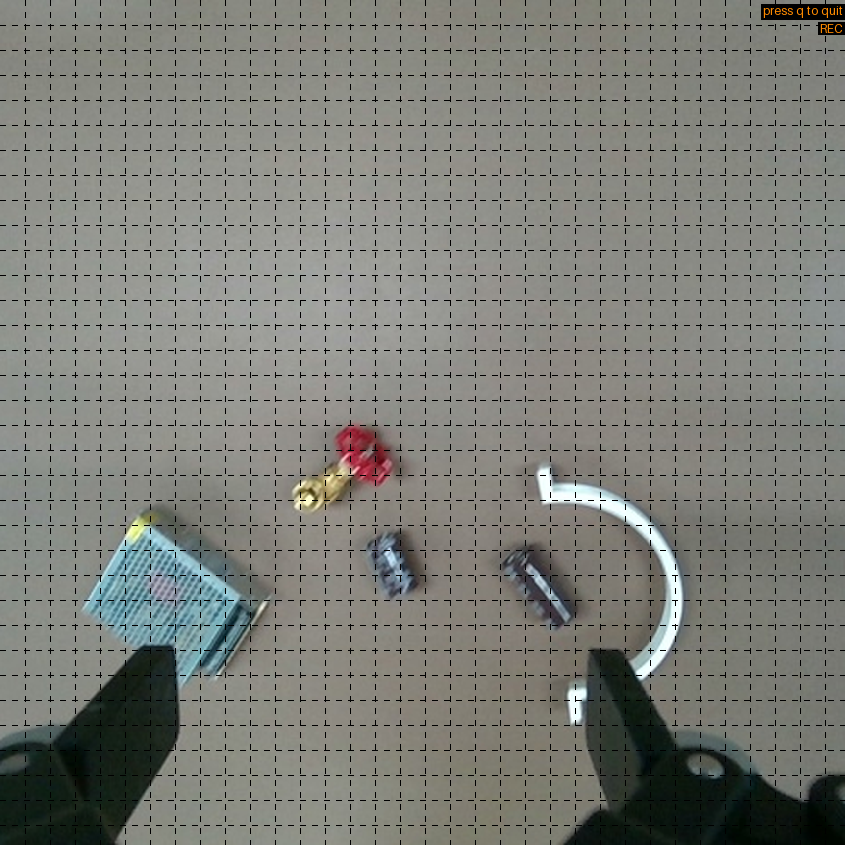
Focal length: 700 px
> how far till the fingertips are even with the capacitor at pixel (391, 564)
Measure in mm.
373 millimetres
